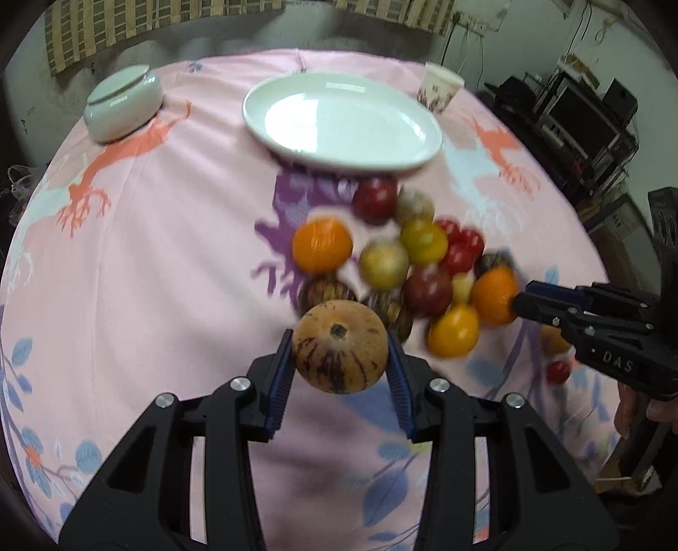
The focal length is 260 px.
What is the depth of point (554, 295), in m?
0.15
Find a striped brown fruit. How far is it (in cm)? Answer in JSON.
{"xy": [340, 346], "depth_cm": 9.7}
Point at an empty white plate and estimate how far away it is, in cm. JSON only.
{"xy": [419, 140], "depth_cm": 31.2}
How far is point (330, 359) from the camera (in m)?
0.10
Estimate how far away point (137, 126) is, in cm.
25.1
